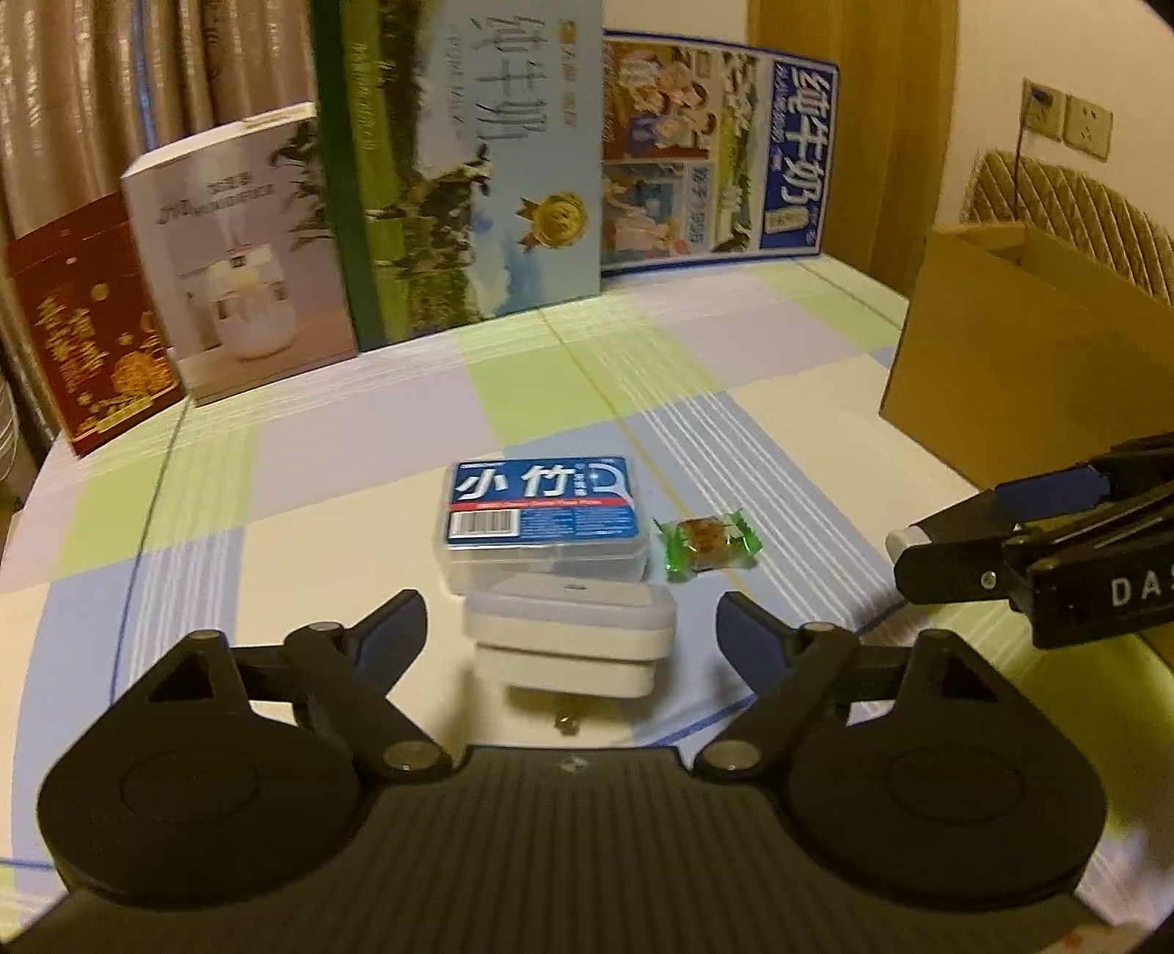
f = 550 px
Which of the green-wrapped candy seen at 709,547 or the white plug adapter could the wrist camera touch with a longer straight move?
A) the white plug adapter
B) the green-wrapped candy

B) the green-wrapped candy

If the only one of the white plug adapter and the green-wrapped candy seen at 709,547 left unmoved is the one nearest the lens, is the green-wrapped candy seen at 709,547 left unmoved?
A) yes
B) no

B) no

